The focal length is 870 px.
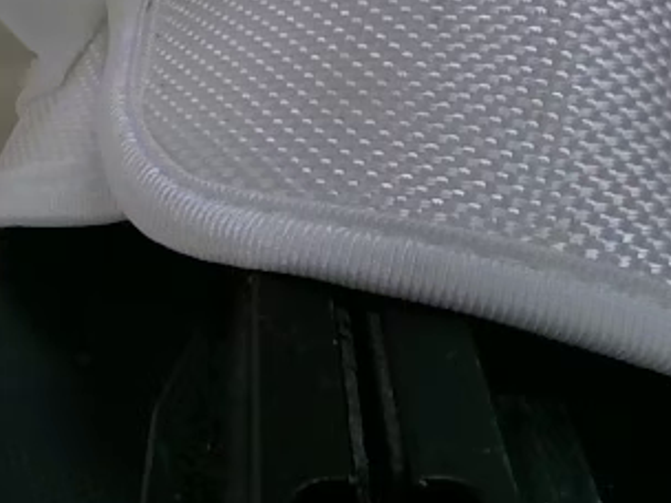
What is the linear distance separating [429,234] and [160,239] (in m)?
0.023

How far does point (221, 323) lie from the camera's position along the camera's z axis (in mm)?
70

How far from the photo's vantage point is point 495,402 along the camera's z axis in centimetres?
6.6

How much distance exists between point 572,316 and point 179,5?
49 mm

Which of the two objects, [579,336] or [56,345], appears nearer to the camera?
[579,336]

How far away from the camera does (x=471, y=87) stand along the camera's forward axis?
0.071m

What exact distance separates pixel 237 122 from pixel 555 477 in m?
0.037

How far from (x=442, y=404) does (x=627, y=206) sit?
0.072 ft

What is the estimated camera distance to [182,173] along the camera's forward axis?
0.073 m

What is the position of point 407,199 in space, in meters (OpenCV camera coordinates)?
(0.005, -0.004, 0.066)

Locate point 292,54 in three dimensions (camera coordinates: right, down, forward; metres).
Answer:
(-0.004, -0.017, 0.076)

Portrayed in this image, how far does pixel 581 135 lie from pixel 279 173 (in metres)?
0.024

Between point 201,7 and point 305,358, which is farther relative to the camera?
point 201,7

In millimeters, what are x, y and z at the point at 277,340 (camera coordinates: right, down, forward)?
(-4, 6, 65)

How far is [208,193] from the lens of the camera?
7.1 centimetres

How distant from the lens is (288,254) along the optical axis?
0.222 feet

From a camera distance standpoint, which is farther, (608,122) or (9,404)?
(9,404)

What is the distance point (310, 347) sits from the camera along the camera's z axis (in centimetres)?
6.5

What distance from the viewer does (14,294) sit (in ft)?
0.354

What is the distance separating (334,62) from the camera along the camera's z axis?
0.242 ft
